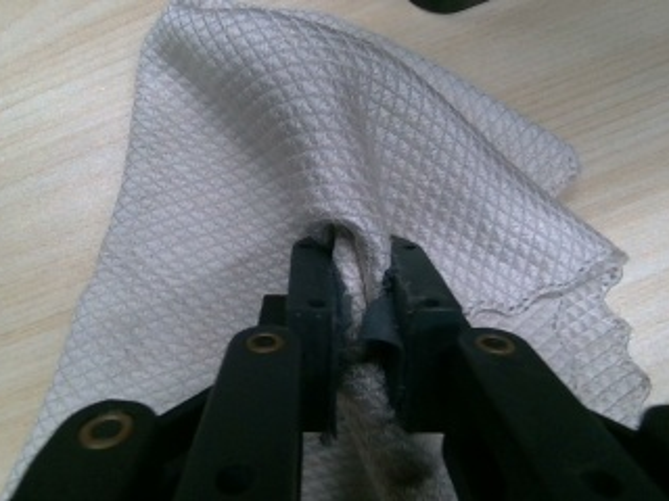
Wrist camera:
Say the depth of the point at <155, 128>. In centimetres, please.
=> 9.8
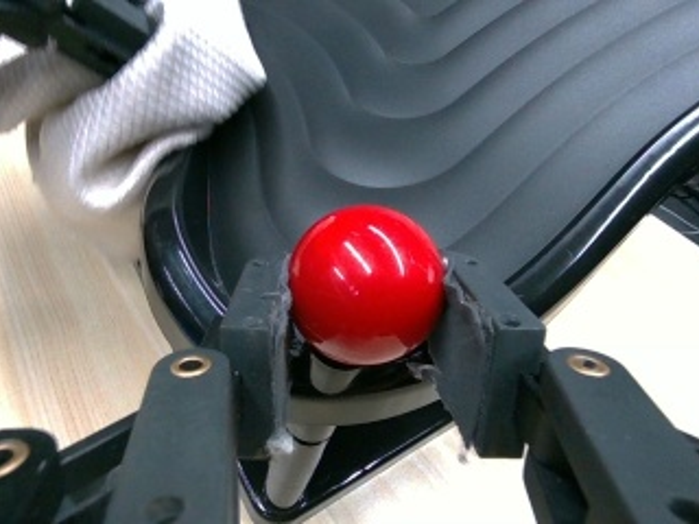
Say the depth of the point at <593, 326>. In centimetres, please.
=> 30.9
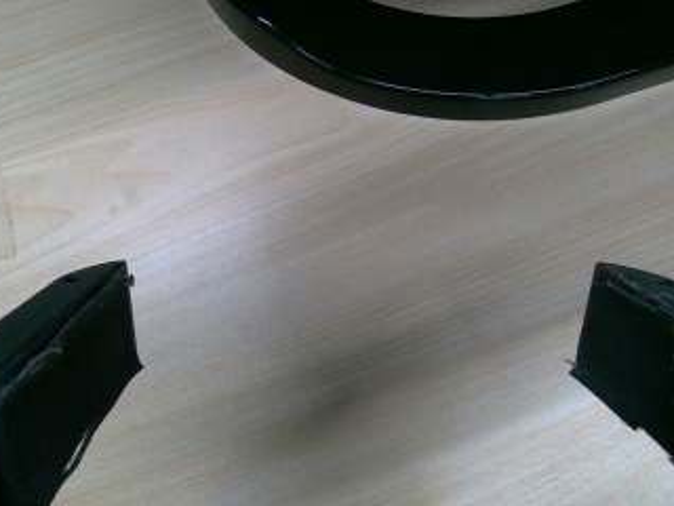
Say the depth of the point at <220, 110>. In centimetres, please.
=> 18.5
